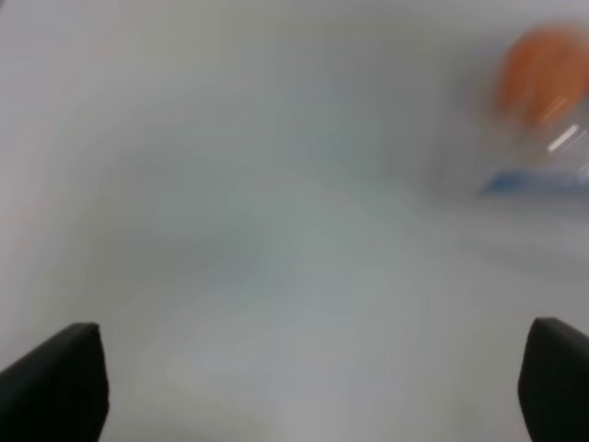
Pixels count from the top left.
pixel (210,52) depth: 529 millimeters
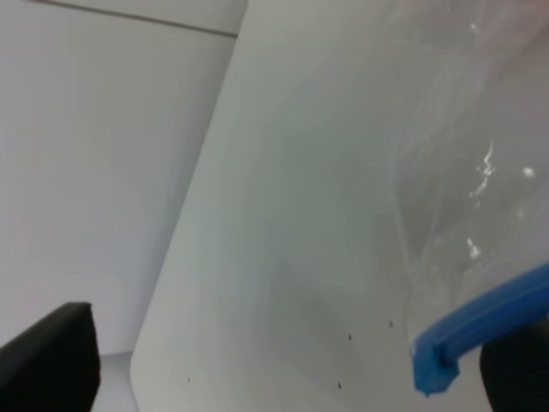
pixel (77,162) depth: 397 millimeters
